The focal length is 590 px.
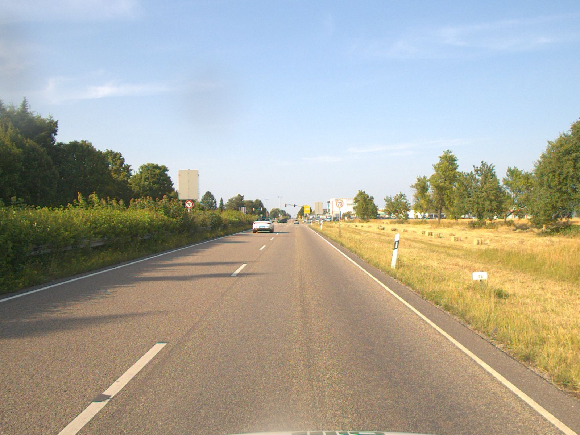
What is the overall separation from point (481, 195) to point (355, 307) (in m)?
59.0

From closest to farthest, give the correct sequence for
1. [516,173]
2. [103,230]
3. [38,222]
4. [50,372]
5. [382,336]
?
[50,372]
[382,336]
[38,222]
[103,230]
[516,173]

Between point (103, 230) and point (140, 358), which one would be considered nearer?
point (140, 358)

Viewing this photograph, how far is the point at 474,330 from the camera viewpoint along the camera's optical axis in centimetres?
795

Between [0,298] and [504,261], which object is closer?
[0,298]

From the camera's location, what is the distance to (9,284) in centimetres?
1177

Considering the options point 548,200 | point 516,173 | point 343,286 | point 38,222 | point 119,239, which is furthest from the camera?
point 516,173

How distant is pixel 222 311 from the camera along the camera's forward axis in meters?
9.49

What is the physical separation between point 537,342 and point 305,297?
15.4 feet

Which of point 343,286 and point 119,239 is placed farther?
point 119,239

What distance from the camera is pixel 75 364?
602 centimetres

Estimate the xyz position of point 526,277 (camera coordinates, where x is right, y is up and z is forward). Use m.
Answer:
(6.56, -1.59, 16.04)

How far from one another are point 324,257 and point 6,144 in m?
39.7

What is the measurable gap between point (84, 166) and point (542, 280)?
206ft

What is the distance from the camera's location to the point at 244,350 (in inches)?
265

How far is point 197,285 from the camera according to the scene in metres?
13.0

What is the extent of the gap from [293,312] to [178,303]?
219 centimetres

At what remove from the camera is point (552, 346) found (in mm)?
6749

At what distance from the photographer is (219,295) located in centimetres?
1133

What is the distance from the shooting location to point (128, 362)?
6.10 meters

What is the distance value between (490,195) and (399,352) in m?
62.8

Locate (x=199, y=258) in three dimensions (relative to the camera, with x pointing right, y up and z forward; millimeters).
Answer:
(-3207, -1402, 20959)

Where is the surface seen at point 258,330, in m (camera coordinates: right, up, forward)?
(-0.43, -1.45, 7.90)
